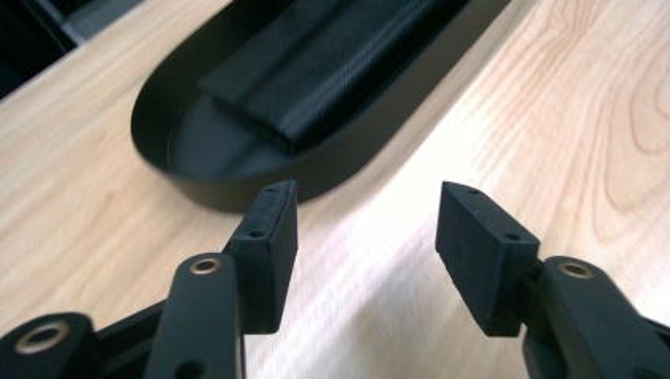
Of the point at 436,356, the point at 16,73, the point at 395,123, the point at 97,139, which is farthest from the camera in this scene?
the point at 16,73

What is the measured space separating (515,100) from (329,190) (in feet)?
0.326

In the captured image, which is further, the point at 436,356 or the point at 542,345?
the point at 436,356

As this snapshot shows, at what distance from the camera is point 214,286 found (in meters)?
0.062

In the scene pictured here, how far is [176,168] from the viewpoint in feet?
0.651

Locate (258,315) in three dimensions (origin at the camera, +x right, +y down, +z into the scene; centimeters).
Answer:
(-1.7, 2.9, 7.8)

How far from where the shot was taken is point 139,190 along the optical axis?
0.198 metres

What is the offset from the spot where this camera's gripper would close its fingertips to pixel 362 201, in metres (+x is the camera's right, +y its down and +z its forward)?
(0.002, -0.001, 0.042)

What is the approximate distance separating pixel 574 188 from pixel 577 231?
1.9cm

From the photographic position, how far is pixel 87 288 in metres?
0.168

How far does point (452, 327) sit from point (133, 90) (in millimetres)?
278

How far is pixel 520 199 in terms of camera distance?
0.443ft

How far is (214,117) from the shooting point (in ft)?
0.709

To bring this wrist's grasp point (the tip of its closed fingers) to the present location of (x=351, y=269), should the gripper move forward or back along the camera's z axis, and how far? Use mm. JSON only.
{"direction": "forward", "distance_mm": 26}

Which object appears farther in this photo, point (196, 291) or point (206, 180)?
point (206, 180)

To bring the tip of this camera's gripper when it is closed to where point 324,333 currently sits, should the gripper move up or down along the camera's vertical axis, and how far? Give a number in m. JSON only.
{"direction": "down", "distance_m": 0.047}

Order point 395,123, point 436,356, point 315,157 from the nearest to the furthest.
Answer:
point 436,356
point 315,157
point 395,123

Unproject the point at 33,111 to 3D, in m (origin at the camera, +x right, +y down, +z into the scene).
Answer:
(-0.256, -0.066, 0.290)

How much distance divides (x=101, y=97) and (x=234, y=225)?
0.198m

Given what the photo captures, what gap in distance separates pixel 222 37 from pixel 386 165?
15.5 centimetres

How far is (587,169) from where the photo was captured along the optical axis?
13.5cm

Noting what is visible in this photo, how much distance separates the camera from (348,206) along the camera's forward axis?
0.155 m

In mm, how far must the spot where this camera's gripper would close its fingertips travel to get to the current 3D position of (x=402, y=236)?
35

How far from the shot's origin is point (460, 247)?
0.287 feet

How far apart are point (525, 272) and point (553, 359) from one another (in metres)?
0.016

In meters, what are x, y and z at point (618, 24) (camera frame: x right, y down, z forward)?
(0.145, -0.084, 0.172)

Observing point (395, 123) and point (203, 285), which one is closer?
point (203, 285)
